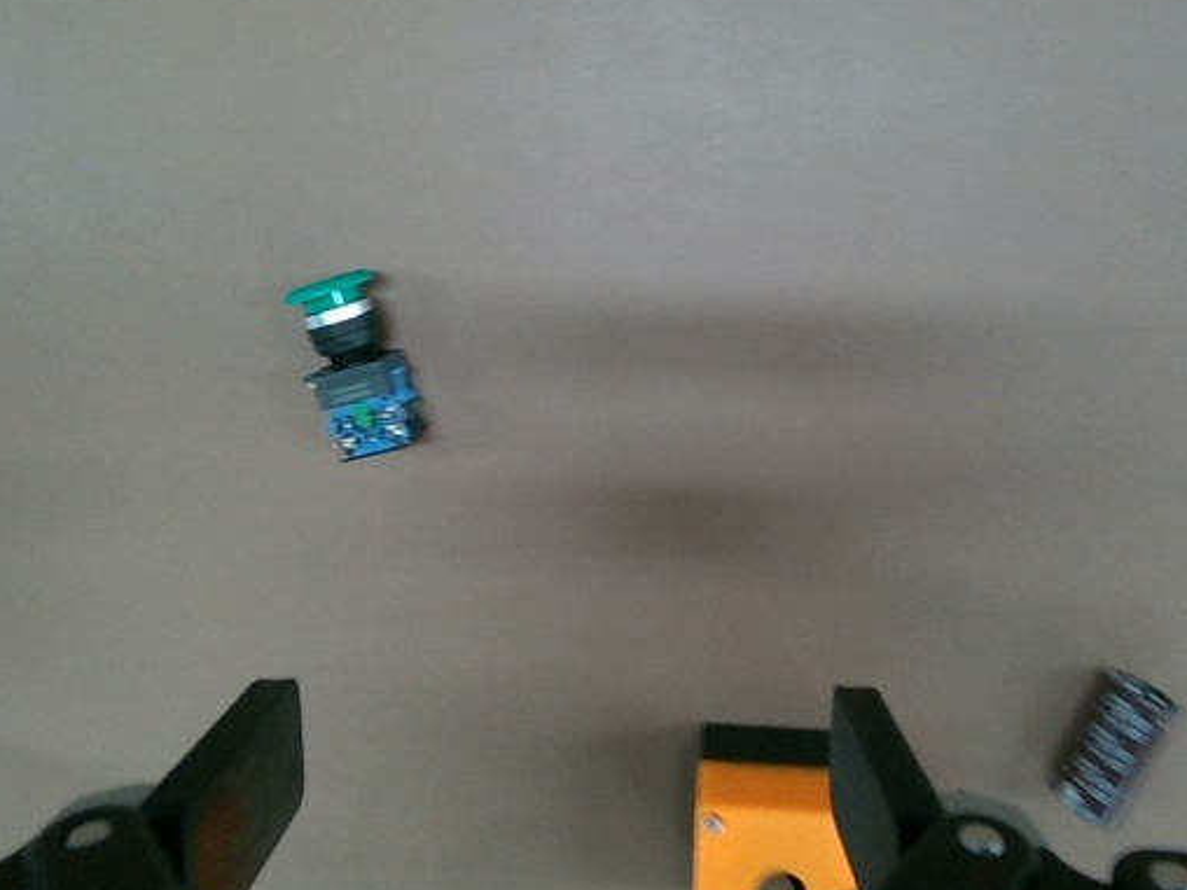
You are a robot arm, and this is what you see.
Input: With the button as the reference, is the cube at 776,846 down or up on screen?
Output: Down.
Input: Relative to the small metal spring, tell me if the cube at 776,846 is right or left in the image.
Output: Left.
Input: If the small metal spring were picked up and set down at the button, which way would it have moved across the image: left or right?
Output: Left.
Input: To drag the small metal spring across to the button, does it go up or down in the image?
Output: Up.
